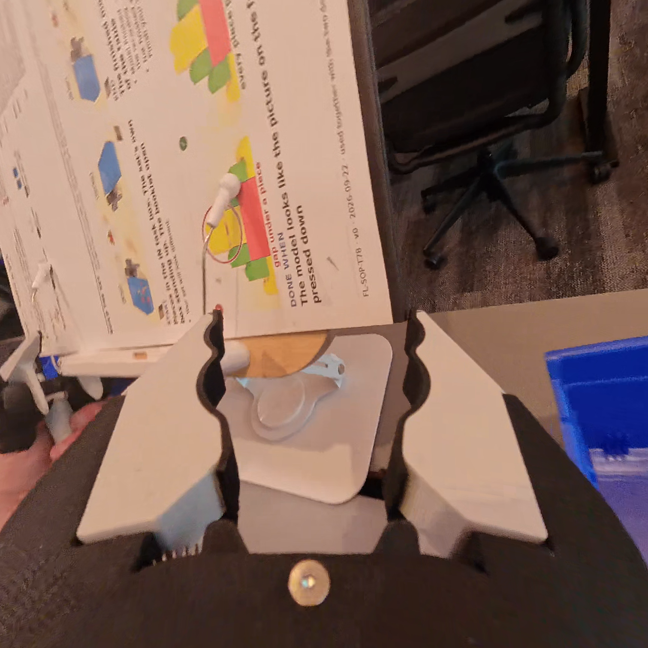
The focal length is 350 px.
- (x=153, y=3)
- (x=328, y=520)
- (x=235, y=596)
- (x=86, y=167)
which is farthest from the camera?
(x=328, y=520)

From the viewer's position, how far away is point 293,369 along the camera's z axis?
17.1 cm

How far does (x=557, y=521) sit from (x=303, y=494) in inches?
10.54

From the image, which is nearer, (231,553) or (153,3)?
(231,553)

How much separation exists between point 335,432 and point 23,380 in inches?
11.60

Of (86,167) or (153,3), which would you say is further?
(86,167)

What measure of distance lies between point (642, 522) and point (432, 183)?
1859 millimetres

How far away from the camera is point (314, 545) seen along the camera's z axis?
0.872 feet

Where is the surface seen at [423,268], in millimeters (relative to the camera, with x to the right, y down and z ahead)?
(418, -223, 1488)

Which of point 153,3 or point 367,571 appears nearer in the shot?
point 367,571

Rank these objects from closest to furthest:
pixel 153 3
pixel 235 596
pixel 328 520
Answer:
pixel 235 596 < pixel 153 3 < pixel 328 520

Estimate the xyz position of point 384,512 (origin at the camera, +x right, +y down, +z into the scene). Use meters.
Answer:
(0.046, 0.145, 0.255)

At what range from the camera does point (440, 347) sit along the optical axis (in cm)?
10.9

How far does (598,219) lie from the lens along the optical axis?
47.44 inches

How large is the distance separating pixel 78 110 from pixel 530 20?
1.027 metres

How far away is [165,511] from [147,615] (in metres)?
0.018

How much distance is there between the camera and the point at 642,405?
175 millimetres

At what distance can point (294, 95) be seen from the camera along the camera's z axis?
139 mm

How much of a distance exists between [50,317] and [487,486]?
1.274 ft

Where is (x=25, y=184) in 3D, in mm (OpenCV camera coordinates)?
(-254, -117, 295)

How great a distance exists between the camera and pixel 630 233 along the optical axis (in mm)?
1119

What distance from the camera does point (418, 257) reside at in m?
1.544

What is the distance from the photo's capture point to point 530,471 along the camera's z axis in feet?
0.228
